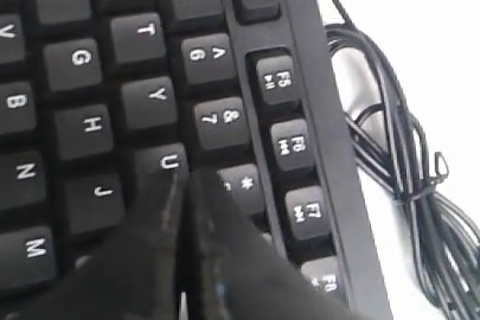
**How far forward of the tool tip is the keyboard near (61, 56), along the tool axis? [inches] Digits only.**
2

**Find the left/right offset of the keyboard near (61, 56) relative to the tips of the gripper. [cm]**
left 3

